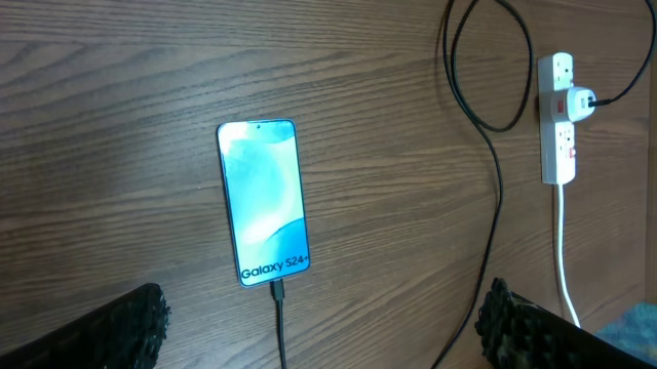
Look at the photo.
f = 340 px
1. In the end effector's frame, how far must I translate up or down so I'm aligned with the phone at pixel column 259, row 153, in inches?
Down by 1.6 inches.
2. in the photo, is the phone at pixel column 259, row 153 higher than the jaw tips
Yes.
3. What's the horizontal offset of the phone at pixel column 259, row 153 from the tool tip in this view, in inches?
Left by 2.6 inches.
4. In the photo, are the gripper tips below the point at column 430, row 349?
No.
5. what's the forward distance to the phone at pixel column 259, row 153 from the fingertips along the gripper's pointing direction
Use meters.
About 0.228 meters.
